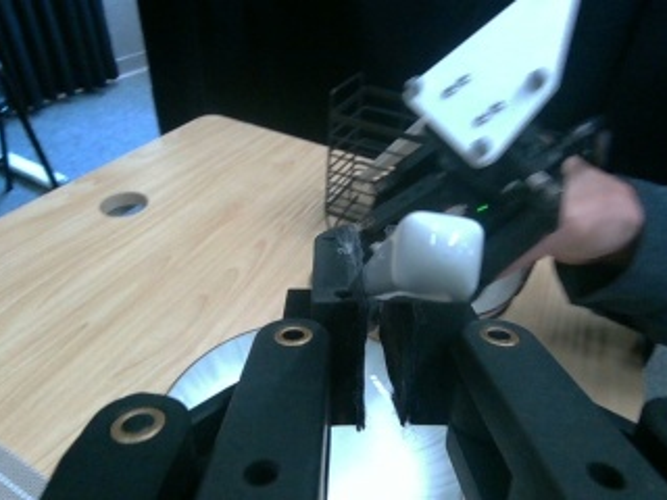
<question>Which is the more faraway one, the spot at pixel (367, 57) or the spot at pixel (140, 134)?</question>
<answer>Farther: the spot at pixel (140, 134)</answer>
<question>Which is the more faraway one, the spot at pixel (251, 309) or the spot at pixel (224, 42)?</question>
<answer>Farther: the spot at pixel (224, 42)</answer>
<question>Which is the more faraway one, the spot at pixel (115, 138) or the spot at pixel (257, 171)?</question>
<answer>Farther: the spot at pixel (115, 138)</answer>
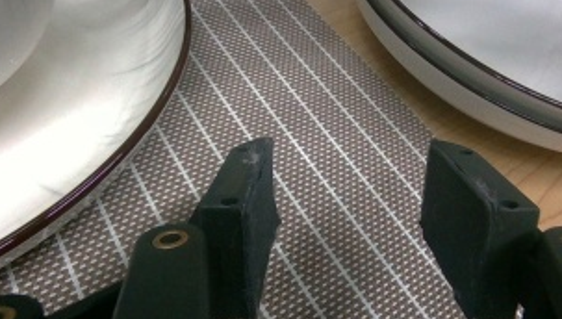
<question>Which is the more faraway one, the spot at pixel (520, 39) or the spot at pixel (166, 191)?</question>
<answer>Farther: the spot at pixel (520, 39)</answer>
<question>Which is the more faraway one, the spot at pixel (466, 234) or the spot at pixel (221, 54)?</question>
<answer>Farther: the spot at pixel (221, 54)</answer>
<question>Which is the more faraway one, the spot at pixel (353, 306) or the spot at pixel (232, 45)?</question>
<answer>Farther: the spot at pixel (232, 45)</answer>
